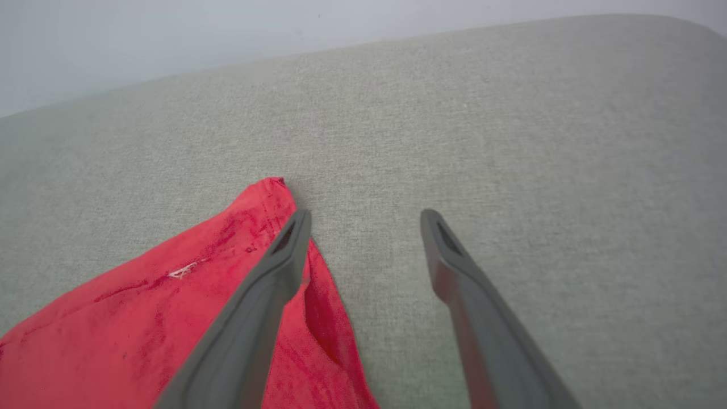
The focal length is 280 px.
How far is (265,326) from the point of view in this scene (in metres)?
0.07

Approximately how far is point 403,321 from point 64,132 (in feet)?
1.43

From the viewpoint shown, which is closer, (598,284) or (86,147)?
(598,284)

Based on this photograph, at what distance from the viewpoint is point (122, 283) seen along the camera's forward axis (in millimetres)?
171

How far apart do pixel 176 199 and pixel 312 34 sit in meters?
0.36

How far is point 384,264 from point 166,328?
0.429 ft

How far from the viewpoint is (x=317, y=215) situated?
0.594ft

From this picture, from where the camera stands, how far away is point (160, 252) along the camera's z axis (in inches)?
6.98

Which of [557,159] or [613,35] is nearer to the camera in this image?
[557,159]

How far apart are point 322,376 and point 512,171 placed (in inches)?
6.31

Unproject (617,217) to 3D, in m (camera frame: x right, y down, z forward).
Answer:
(0.143, 0.010, 0.150)

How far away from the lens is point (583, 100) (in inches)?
7.79

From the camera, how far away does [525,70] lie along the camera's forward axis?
0.23m

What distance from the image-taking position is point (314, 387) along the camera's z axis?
128mm

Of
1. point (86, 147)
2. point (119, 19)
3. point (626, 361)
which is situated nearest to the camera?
point (626, 361)

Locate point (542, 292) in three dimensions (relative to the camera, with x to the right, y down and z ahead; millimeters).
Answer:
(91, 47, 138)

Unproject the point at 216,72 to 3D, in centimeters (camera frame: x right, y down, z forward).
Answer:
(-16.9, -14.8, 31.8)

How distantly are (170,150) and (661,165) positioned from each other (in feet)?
1.21

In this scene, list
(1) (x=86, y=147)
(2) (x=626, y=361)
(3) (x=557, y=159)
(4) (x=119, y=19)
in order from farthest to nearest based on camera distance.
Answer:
(4) (x=119, y=19), (1) (x=86, y=147), (3) (x=557, y=159), (2) (x=626, y=361)

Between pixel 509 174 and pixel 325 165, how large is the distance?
12.4 cm

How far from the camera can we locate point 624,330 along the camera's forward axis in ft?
0.41

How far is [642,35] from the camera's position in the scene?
233 millimetres

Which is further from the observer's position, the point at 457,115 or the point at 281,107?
the point at 281,107
